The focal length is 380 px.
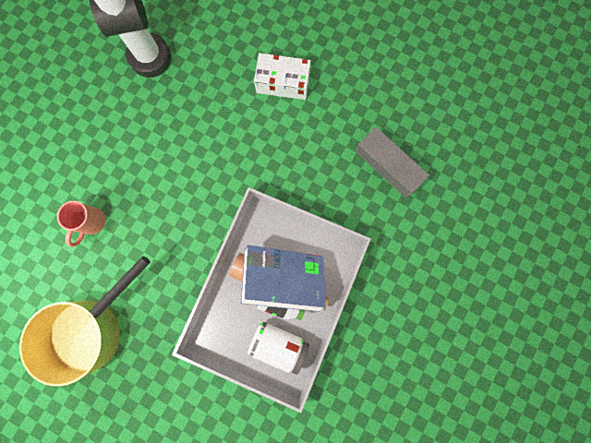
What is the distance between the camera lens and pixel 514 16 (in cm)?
101.3

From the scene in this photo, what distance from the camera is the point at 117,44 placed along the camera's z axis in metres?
1.00

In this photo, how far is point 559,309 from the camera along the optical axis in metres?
0.91

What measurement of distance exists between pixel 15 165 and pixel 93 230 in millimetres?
279

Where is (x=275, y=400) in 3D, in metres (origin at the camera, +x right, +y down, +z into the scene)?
(-0.042, 0.377, 0.807)

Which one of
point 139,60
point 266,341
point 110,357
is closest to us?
point 266,341

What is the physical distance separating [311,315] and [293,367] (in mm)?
131

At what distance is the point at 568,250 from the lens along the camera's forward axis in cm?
92.6

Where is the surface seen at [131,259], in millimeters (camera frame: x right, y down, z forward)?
(-396, 93, 923)

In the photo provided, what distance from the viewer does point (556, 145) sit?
0.96 m

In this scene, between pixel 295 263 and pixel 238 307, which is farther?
pixel 238 307

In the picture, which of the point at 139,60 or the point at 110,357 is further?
the point at 139,60

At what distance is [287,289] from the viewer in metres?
0.81

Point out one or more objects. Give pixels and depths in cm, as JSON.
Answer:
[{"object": "pot", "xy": [74, 336], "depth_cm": 89.4}, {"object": "box", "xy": [282, 76], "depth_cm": 92.5}, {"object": "mug", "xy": [76, 217], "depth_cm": 92.0}, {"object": "book", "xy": [283, 279], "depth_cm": 81.3}]

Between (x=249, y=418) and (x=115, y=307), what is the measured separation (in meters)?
0.41

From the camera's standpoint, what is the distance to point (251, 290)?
0.78 m

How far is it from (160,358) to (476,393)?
73.7cm

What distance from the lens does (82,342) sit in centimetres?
89.2
